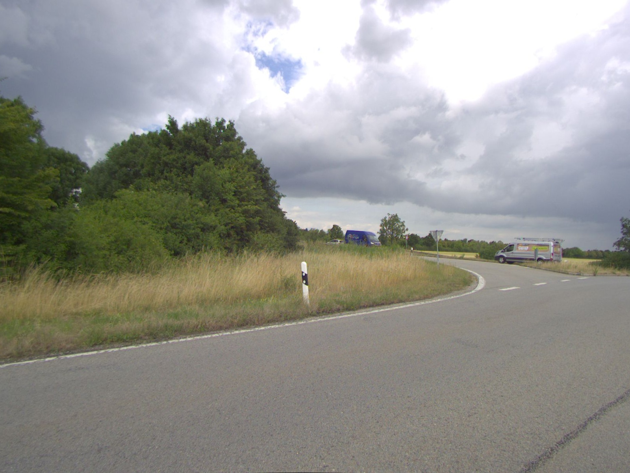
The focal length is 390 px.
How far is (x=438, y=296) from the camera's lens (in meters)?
10.9

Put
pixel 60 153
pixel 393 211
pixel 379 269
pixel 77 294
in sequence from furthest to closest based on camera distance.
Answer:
pixel 393 211 → pixel 60 153 → pixel 379 269 → pixel 77 294

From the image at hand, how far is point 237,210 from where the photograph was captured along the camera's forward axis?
23437mm

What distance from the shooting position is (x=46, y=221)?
11.7 meters

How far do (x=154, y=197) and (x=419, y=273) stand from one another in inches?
527

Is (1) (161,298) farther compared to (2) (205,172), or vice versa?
(2) (205,172)

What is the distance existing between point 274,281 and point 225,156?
1727 centimetres

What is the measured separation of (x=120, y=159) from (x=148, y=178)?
469 cm

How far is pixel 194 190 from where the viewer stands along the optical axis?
22943 mm

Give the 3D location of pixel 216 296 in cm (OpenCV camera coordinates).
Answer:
(-223, 129, 868)

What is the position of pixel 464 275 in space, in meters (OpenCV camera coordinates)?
(6.75, 1.69, 17.68)

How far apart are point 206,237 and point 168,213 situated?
217 cm

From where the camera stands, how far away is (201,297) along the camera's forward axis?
28.0 feet

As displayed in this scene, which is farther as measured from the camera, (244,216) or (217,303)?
(244,216)

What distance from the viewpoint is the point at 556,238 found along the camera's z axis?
37.5m

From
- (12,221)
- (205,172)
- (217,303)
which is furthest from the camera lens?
(205,172)

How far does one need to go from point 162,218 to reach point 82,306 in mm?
11240

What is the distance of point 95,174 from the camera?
97.1 feet

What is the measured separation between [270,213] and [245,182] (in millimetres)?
4639

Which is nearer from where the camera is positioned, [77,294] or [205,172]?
[77,294]

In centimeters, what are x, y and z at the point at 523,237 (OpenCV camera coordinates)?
(2085, 15, 3940)

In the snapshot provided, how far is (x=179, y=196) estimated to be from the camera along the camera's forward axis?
2141 cm

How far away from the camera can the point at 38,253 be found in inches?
429
